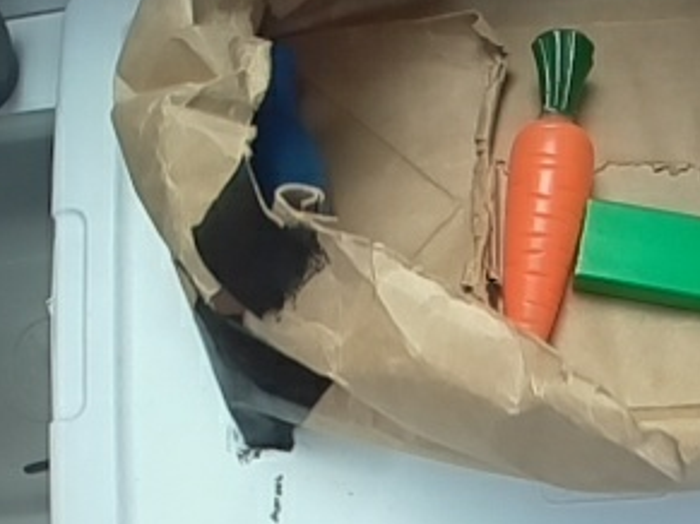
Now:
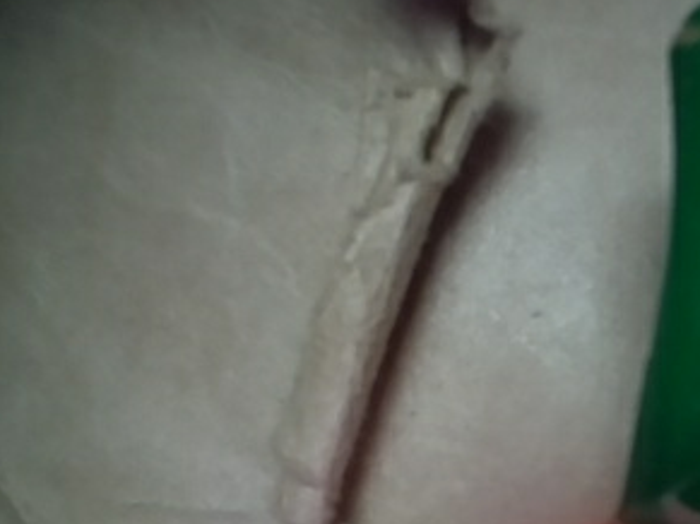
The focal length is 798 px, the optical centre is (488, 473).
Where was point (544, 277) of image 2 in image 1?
[526, 103]
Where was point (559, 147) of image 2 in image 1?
[524, 77]
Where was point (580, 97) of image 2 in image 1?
[527, 66]
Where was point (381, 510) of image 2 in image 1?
[501, 154]
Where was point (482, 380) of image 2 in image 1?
[517, 125]
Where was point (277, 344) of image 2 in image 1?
[474, 123]
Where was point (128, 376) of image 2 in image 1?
[442, 135]
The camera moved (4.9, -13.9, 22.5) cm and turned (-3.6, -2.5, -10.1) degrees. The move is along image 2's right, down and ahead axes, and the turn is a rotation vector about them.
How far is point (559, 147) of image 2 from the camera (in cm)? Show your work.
Match in image 1: (524, 77)
Lens distortion: too large to triangulate
Depth: about 6.4 cm
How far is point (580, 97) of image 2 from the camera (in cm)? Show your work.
Match in image 1: (527, 66)
Lens distortion: too large to triangulate
Depth: about 6.4 cm
